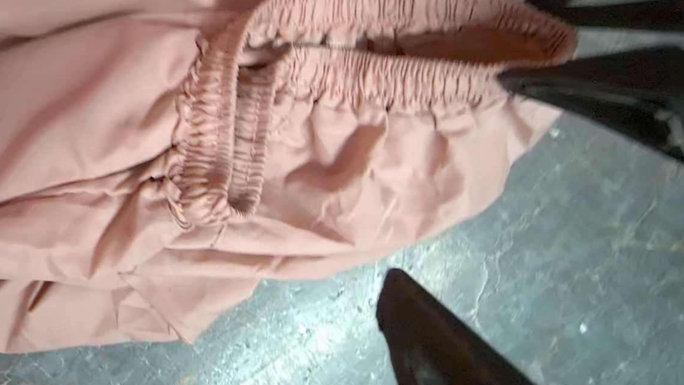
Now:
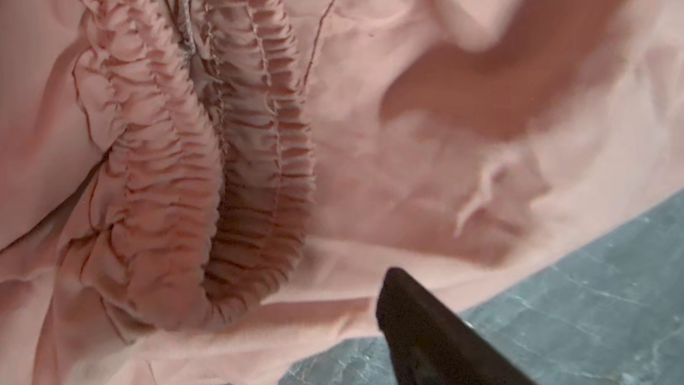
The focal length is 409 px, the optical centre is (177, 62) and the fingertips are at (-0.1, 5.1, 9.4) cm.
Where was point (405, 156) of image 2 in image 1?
[293, 198]
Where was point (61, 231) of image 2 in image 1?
[140, 174]
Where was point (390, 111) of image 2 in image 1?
[289, 180]
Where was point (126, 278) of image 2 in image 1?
[179, 198]
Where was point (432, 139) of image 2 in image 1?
[304, 192]
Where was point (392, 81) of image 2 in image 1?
[291, 170]
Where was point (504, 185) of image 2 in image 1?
[329, 211]
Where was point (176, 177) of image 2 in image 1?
[213, 160]
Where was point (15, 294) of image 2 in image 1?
[102, 200]
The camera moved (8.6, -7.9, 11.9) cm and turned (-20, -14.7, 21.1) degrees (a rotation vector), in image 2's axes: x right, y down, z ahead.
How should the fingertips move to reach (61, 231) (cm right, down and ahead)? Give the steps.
Match in image 1: (140, 174)
Lens distortion: small
With the camera's turn undone = (140, 174) rotated by (20, 14.7, -21.1) degrees = (260, 18)
Shift in y = 18 - 231 = -213 px
Pixels from centre = 18 - 62 = -44 px
Depth = (focal length * move down - pixels from centre * move ahead) / shift = (409 * (-7.9) - (-44) * 11.9) / (-213) = (-3231.1 - (-523.6)) / (-213) = -2707.5 / (-213) = 12.7 cm
Right of the camera: about -3.6 cm
Down from the camera: about 4.9 cm
Offset = (right, down, depth) - fingertips = (-3.6, 4.9, 12.7) - (-0.1, 5.1, 9.4) = (-3.5, -0.2, 3.3) cm
If I closed now, would that point be between the fingertips? no
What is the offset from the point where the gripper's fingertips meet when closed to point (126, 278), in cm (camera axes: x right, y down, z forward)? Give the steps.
Match in image 1: (179, 198)
Lens distortion: small
With the camera's turn undone = (179, 198) rotated by (20, 14.7, -21.1) degrees = (306, 26)
Shift in y = 26 - 278 = -252 px
Pixels from centre = 26 - 62 = -36 px
Depth = (focal length * move down - pixels from centre * move ahead) / shift = (409 * (-7.9) - (-36) * 11.9) / (-252) = (-3231.1 - (-428.4)) / (-252) = -2802.7 / (-252) = 11.1 cm
Right of the camera: about -1.4 cm
Down from the camera: about 5.5 cm
Offset = (right, down, depth) - fingertips = (-1.4, 5.5, 11.1) - (-0.1, 5.1, 9.4) = (-1.3, 0.4, 1.7) cm
If I closed now, would that point be between the fingertips? maybe
